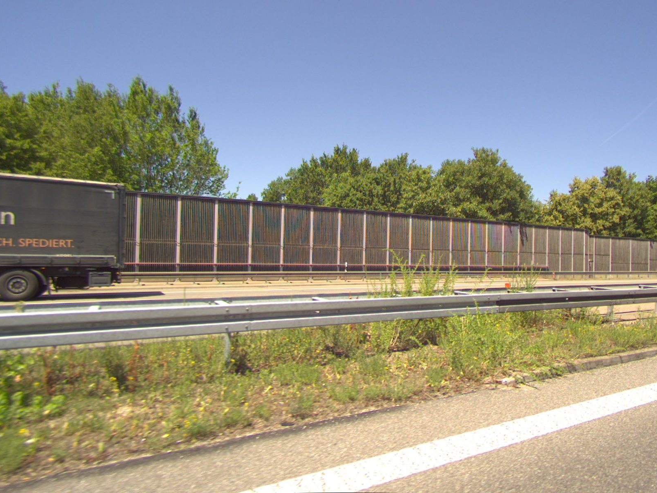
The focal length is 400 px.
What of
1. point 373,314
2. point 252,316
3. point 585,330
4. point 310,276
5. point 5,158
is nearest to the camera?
point 252,316

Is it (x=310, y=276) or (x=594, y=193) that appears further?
(x=594, y=193)

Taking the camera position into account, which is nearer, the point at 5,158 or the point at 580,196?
the point at 5,158

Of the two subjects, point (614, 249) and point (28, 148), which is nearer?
point (28, 148)

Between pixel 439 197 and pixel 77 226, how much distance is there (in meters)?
28.7

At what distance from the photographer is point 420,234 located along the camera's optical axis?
99.8 ft

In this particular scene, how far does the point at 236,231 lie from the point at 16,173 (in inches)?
419

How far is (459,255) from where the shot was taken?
3220cm

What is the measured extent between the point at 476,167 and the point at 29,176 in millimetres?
32015

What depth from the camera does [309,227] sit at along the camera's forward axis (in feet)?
86.6

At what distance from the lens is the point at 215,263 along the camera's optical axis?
23.7 meters

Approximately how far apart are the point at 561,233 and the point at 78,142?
39.4 m

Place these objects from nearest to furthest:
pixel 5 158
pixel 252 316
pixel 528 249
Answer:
1. pixel 252 316
2. pixel 5 158
3. pixel 528 249

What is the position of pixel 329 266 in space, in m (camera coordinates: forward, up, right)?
(26.96, -1.26, 0.11)

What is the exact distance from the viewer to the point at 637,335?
612 centimetres

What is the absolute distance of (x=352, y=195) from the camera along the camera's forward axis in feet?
145

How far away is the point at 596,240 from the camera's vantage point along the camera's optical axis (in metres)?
42.1

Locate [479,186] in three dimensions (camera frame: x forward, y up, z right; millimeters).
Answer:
(36339, 5256, 13832)

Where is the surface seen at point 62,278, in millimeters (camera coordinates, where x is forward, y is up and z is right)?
(14585, -1081, -9244)

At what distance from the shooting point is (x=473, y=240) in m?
32.9

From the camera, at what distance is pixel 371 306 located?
5.38 metres

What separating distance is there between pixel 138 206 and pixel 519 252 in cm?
3139

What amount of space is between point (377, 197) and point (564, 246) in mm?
19016
